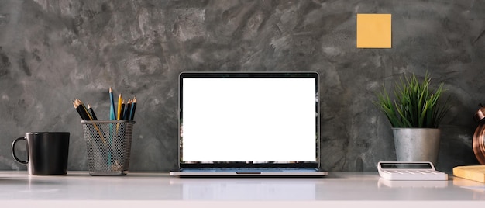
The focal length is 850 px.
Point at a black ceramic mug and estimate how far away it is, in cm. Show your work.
Position in the image: (45, 152)
Endpoints: (12, 150), (67, 154)
Apparent size = sqrt((67 - 12)^2 + (154 - 150)^2) = 55 px
Actual size: about 11.5 cm
Distance from the camera = focal length * actual size / apparent size = 850 * 11.5 / 55 = 177.7 cm
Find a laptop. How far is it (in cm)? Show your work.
Position in the image: (249, 123)
Endpoints: (179, 123), (318, 123)
Apparent size = 318 - 179 = 139 px
Actual size: about 29.3 cm
Distance from the camera = focal length * actual size / apparent size = 850 * 29.3 / 139 = 179.2 cm
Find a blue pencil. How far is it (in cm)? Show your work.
Position in the image: (111, 126)
Endpoints: (109, 166), (111, 88)
Apparent size = sqrt((111 - 109)^2 + (166 - 88)^2) = 78 px
Actual size: about 16.6 cm
Distance from the camera = focal length * actual size / apparent size = 850 * 16.6 / 78 = 180.9 cm
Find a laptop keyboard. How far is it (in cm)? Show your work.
Position in the image: (249, 169)
Endpoints: (183, 169), (314, 169)
Apparent size = 314 - 183 = 131 px
Actual size: about 27.1 cm
Distance from the camera = focal length * actual size / apparent size = 850 * 27.1 / 131 = 175.8 cm
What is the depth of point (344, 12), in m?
1.90
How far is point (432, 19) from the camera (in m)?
1.90
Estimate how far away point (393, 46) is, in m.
1.90
